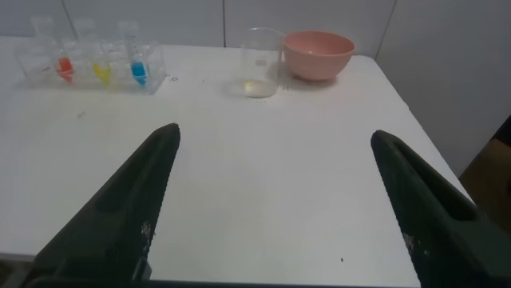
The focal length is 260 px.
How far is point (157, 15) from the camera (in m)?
0.639
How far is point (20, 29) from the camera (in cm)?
68.3
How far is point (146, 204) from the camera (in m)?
0.082
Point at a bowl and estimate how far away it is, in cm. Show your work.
Location: (313, 55)
Endpoints: (284, 55), (350, 55)
Size in pixels = 350 − 284 = 66 px
Physical size ≈ 12.6 cm
Distance = focal length × physical size ÷ size in pixels = 260 × 12.6 ÷ 66 = 49.6 cm
